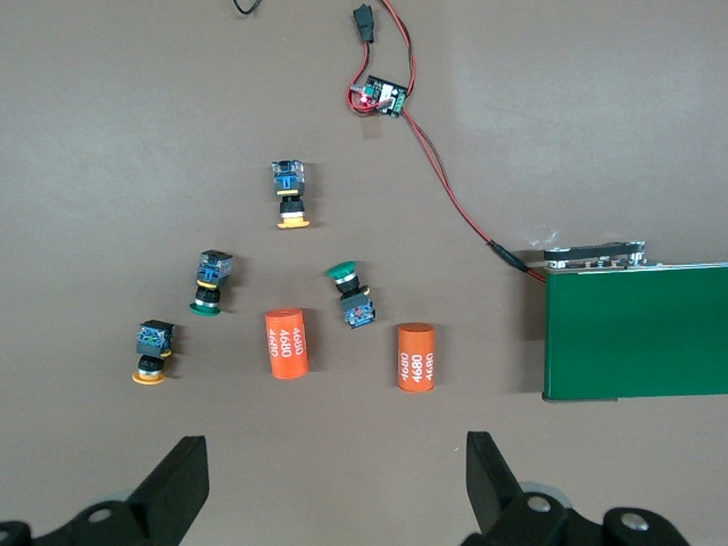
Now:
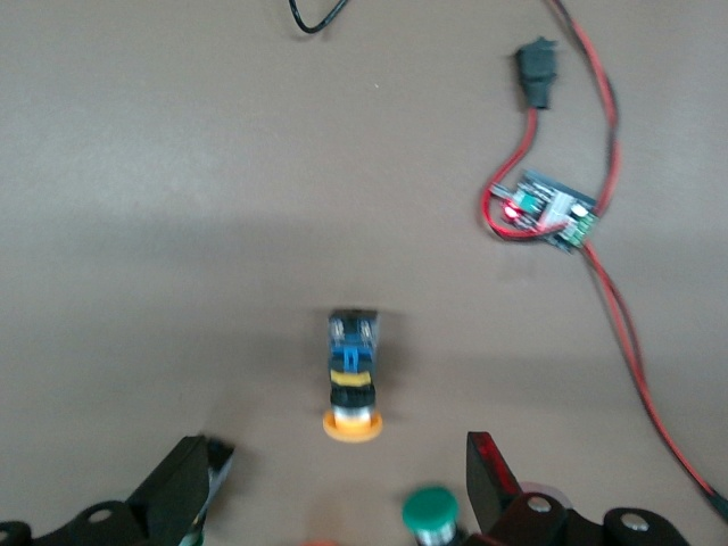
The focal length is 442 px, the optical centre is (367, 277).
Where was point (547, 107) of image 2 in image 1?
[374, 41]
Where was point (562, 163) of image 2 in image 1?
[386, 69]
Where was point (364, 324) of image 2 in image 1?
[291, 164]
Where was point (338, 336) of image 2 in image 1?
[278, 171]
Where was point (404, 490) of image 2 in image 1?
[328, 267]
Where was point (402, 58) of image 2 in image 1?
[296, 22]
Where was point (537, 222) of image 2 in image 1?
[377, 102]
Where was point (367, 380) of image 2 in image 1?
[296, 192]
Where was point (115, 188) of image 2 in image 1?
[149, 111]
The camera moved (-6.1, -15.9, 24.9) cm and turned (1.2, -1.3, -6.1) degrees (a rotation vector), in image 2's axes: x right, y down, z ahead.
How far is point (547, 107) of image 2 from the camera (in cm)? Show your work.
Match in image 1: (374, 41)
Lens distortion: small
Corrected for the turn = (374, 41) rotated by (-1.2, 1.3, 6.1) degrees = (408, 55)
Parallax in x = 408 - 547 = -139 px
Pixels from centre = 408 - 367 = 41 px
Depth = (focal length * move right - pixels from centre * move ahead) / parallax = (442 * (-6.1) - 41 * 24.9) / (-139) = (-2696.2 - 1020.9) / (-139) = -3717.1 / (-139) = 26.7 cm
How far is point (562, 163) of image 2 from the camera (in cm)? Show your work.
Match in image 1: (386, 69)
Lens distortion: small
Corrected for the turn = (386, 69) rotated by (-1.2, 1.3, 6.1) degrees = (417, 84)
Parallax in x = 417 - 562 = -145 px
Pixels from centre = 417 - 367 = 50 px
Depth = (focal length * move right - pixels from centre * move ahead) / parallax = (442 * (-6.1) - 50 * 24.9) / (-145) = (-2696.2 - 1245) / (-145) = -3941.2 / (-145) = 27.2 cm
